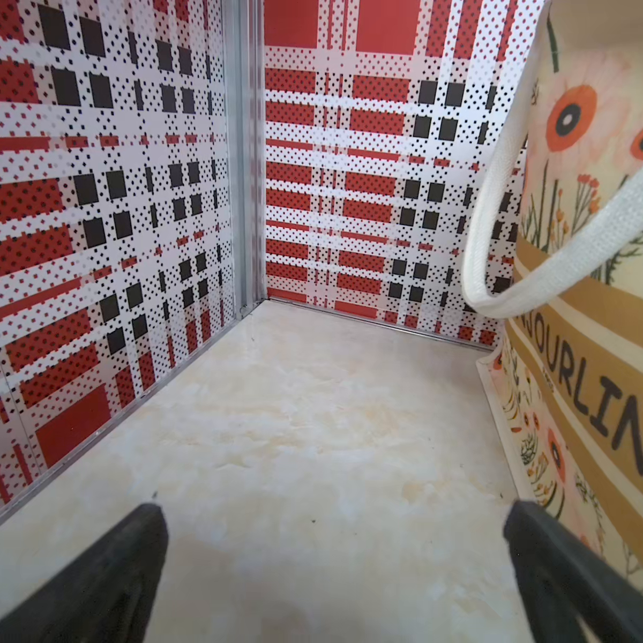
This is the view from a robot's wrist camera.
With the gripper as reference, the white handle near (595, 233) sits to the right.
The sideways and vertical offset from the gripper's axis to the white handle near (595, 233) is 4.0 in to the right and 2.1 in up.
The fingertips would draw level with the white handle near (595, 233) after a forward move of 3.0 in.
